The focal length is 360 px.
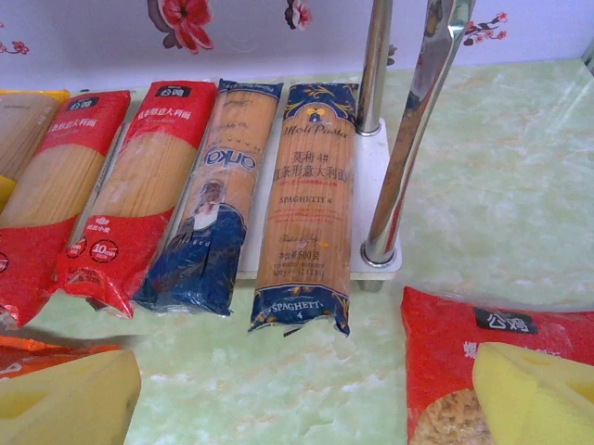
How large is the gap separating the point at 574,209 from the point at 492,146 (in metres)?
0.12

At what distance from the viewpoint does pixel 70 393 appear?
6.8cm

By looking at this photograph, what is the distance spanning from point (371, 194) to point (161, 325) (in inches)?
9.77

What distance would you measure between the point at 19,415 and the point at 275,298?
8.40 inches

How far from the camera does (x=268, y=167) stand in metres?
0.37

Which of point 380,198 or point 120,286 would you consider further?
point 120,286

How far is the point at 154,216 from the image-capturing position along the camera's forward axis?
32.5 centimetres

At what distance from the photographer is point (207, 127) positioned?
0.41m

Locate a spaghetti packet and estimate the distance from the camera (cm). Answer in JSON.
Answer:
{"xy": [311, 204], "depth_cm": 31.4}

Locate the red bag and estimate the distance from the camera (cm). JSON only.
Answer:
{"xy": [464, 362], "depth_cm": 28.5}

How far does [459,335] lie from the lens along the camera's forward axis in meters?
0.30

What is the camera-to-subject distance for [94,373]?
0.08 m

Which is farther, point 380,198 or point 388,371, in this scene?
point 388,371

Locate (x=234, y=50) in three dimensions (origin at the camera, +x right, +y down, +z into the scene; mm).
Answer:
(-97, -257, 535)

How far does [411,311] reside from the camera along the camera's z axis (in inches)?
12.61

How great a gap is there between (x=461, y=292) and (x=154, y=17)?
1.719 feet

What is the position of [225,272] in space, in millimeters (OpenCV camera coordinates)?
(-59, 39, 288)

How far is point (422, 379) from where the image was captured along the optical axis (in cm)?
28.6

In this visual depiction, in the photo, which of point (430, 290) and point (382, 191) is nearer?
point (382, 191)
